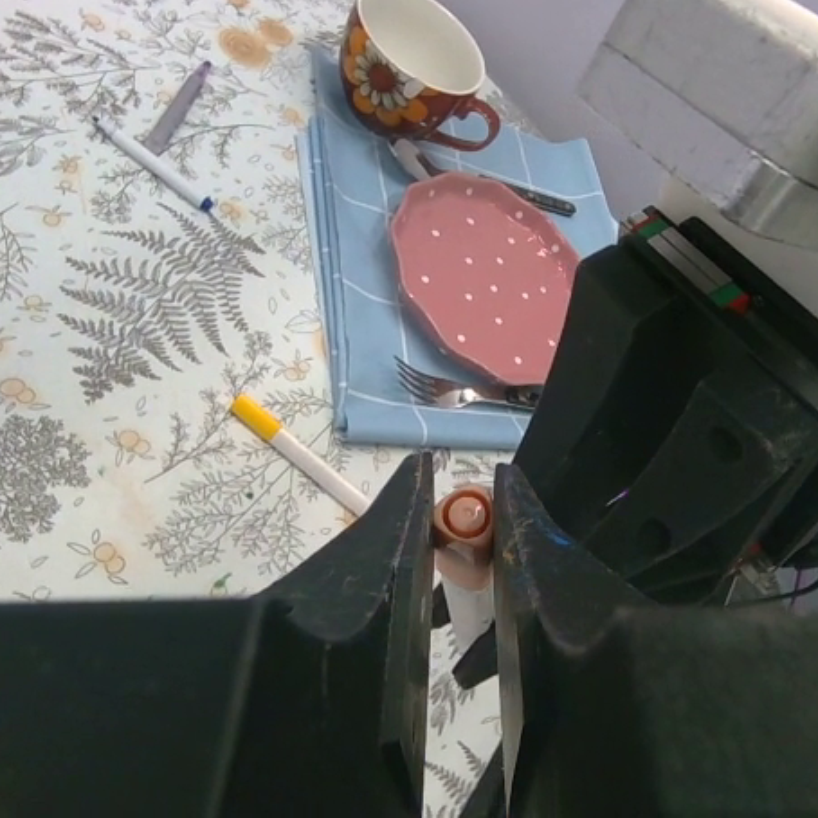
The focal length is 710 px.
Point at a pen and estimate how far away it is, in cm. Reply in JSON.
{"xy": [107, 125], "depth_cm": 44.2}
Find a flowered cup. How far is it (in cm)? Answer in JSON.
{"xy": [435, 56], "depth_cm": 57.8}
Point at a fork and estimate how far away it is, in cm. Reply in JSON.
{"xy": [431, 390], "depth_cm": 49.0}
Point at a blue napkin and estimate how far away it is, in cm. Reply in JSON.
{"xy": [359, 186], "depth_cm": 53.9}
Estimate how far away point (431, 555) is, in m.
0.118
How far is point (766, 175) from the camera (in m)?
0.095
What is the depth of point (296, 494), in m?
0.411
